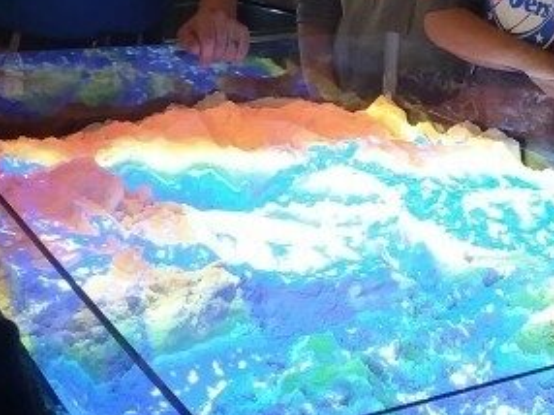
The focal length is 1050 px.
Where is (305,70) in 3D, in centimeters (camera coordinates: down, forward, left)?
(-21, 161, -4)

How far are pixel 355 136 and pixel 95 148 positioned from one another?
359mm

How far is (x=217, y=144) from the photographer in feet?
4.80

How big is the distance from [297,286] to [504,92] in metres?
0.61

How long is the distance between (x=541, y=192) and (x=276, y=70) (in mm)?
497

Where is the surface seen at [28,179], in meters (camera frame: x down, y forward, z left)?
(-0.03, 1.27, 0.29)

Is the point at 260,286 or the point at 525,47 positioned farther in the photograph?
the point at 525,47

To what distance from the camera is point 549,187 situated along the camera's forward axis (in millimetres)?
1320

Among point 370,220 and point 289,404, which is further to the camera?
point 370,220

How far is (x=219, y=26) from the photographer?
1612 mm

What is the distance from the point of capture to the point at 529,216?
1.22 meters

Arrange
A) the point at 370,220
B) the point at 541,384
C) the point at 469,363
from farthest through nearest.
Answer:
1. the point at 370,220
2. the point at 469,363
3. the point at 541,384

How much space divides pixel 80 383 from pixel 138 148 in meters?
0.68

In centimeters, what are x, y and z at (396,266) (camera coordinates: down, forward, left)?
(6, 106, -12)

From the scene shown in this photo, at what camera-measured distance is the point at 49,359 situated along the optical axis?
82cm

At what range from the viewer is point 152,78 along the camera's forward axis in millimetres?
1561

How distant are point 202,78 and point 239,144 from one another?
0.60 feet

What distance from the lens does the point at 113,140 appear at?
145cm

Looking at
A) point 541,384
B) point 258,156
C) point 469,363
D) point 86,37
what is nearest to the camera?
point 541,384

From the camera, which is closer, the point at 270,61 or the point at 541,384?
the point at 541,384

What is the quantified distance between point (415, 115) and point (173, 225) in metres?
0.54

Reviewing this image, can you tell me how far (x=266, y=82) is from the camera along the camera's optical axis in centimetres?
161

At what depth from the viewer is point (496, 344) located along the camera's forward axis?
86 cm
